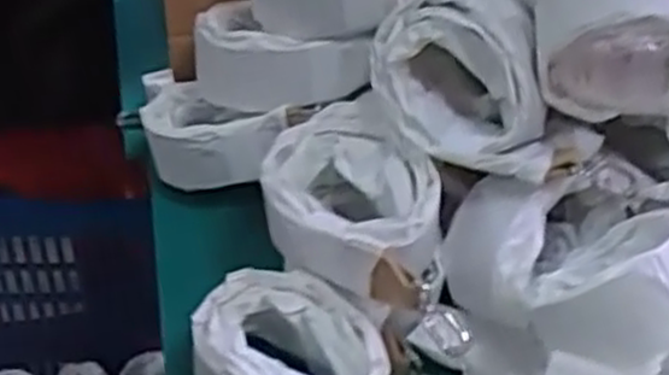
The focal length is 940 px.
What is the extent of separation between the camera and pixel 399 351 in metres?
0.52

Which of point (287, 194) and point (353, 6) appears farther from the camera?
point (353, 6)

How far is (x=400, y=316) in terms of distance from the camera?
52.6 cm

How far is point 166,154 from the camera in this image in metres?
0.60

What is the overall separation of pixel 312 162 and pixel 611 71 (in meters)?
0.18

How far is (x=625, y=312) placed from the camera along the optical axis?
0.44 meters

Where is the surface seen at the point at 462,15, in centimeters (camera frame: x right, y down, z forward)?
(7.0, -9.4, 50.9)

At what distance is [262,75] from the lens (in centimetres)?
60.3

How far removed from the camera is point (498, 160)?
0.51 metres

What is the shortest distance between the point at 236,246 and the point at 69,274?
0.55m

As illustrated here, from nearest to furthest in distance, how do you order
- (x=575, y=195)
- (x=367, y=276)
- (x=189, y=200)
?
(x=367, y=276), (x=575, y=195), (x=189, y=200)

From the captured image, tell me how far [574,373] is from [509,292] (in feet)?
0.26

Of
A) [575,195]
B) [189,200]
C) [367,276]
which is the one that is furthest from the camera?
[189,200]

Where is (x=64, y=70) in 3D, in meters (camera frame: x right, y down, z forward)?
(-0.297, -0.129, 1.031)

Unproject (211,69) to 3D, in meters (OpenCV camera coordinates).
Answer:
(-0.080, -0.077, 0.608)

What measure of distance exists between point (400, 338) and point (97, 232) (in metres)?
0.62

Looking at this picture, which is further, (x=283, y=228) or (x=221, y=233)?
(x=221, y=233)

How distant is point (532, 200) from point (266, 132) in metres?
0.17

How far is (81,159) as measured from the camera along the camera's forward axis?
1.11 metres

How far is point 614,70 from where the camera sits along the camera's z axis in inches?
20.79

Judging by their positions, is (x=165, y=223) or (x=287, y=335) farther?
(x=165, y=223)

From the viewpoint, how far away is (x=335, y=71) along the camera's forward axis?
611 mm

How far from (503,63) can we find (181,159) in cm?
22.3
